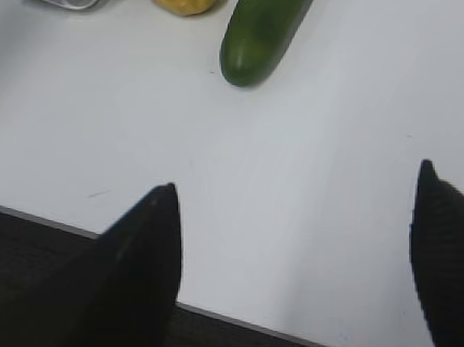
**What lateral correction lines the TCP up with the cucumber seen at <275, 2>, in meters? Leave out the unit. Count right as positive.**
-0.012

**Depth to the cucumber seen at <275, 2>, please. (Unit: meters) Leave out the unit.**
0.409

